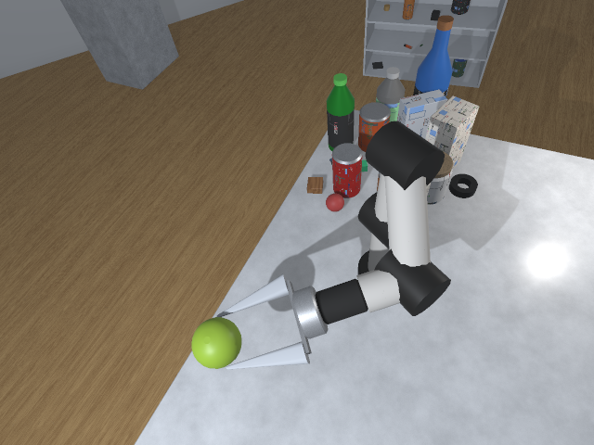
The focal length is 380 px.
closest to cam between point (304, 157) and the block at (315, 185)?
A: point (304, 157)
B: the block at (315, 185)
B: the block at (315, 185)
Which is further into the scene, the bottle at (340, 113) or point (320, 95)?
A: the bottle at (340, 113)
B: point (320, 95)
B: point (320, 95)
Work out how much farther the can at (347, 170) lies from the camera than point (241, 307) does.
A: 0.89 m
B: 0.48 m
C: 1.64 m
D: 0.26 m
D: 0.26 m
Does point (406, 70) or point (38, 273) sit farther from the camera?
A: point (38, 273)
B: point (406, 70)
B: point (406, 70)
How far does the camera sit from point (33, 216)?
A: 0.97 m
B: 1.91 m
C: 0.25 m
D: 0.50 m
B: 1.91 m
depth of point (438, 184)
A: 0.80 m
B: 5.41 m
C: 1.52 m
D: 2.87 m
A: 0.80 m
